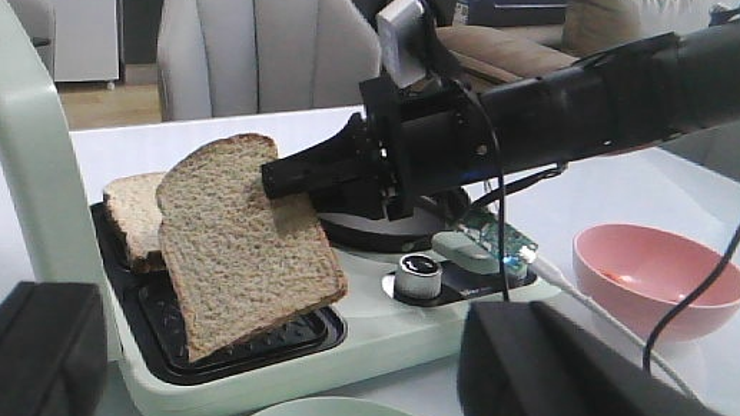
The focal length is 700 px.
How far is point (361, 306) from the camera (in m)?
0.499
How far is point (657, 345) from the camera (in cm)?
57.1
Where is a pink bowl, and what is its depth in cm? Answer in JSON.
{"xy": [637, 270], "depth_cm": 64.5}
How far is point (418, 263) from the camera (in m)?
0.514
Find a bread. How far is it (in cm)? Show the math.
Pixel: (249, 258)
Edges: (168, 267), (311, 205)
Size in pixels = sqrt((311 - 168)^2 + (267 - 205)^2) = 156 px
True size ≈ 9.8 cm
Depth = focal length * true size / size in pixels = 700 * 9.8 / 156 = 44.0 cm
